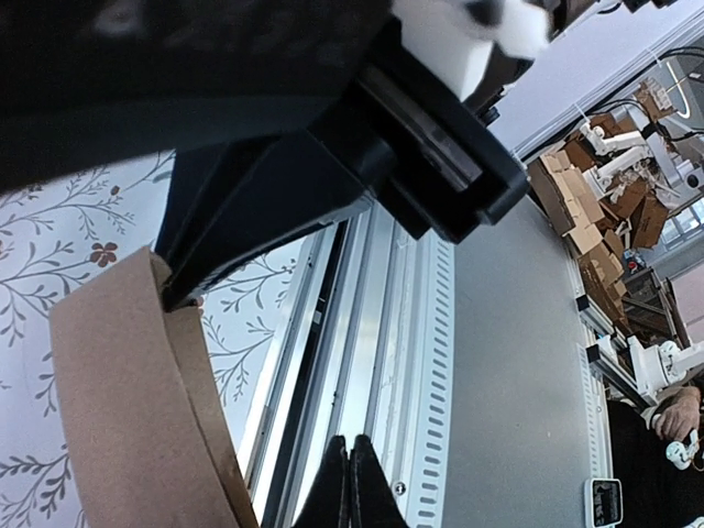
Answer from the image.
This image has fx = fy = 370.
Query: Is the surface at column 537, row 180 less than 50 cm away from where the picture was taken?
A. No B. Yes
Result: A
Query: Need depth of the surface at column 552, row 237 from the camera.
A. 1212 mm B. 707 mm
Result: B
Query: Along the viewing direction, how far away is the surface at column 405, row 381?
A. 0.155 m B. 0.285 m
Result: B
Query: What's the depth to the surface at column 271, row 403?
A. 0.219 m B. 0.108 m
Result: A
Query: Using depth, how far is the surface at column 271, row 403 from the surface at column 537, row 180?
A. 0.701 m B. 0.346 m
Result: A
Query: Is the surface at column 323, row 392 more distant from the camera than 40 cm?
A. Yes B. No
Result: B
